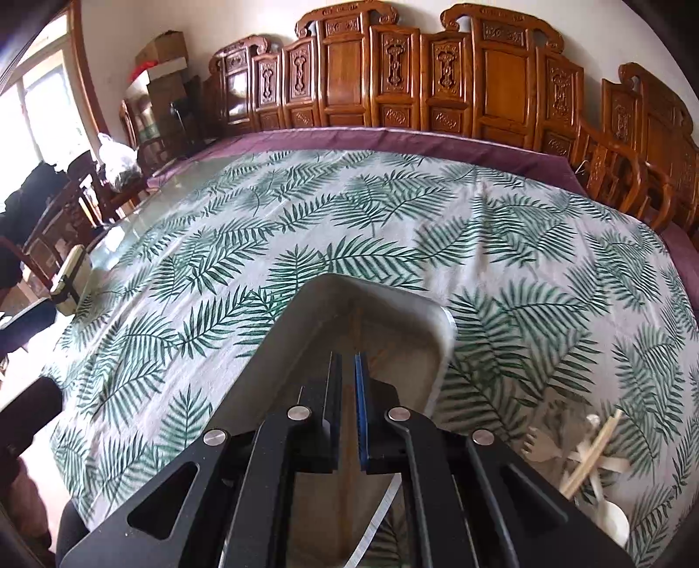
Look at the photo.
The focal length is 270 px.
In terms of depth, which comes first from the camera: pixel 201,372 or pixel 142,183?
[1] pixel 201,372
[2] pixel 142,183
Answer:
[1] pixel 201,372
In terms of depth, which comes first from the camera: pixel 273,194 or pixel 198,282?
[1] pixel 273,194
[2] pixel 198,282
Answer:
[2] pixel 198,282
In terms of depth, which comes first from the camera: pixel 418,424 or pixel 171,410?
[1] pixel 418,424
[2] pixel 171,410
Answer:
[1] pixel 418,424
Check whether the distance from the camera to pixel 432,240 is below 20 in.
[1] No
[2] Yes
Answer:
[2] Yes
